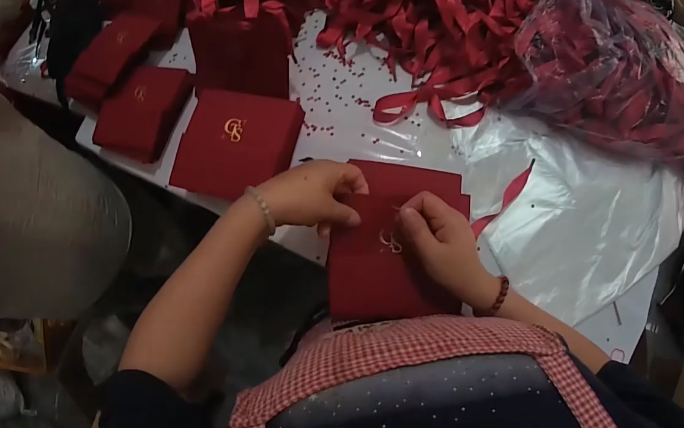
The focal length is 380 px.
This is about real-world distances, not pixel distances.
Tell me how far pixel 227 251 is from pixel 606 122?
48.9cm

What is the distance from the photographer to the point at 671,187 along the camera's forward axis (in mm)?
419

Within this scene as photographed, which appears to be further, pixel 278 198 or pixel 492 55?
pixel 492 55

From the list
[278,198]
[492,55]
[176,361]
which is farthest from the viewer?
[492,55]

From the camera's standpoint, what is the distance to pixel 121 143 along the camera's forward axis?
50.6 cm

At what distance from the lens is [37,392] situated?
4.442 feet

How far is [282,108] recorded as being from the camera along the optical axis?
1.489ft

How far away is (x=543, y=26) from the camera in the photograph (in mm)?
410

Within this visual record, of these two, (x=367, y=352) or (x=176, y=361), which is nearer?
(x=367, y=352)

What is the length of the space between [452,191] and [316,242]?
184 millimetres

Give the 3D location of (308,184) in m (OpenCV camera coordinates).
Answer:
(-0.031, -0.027, 0.344)

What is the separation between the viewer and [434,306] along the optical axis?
1.308 feet

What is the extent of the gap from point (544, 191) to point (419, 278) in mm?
214

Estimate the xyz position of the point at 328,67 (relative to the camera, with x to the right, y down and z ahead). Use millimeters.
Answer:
(-21, -217, 526)

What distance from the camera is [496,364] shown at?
7.75 inches

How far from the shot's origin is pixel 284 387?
0.213m

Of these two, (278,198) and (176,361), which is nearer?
(176,361)

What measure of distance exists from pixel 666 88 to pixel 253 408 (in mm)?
620

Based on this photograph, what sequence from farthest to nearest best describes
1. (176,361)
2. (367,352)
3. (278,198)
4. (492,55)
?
1. (492,55)
2. (278,198)
3. (176,361)
4. (367,352)

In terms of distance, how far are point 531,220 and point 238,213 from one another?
0.358m

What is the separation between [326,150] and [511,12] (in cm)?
34.6

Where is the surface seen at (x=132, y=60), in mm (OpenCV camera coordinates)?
(-342, -260, 510)

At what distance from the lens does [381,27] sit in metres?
0.515
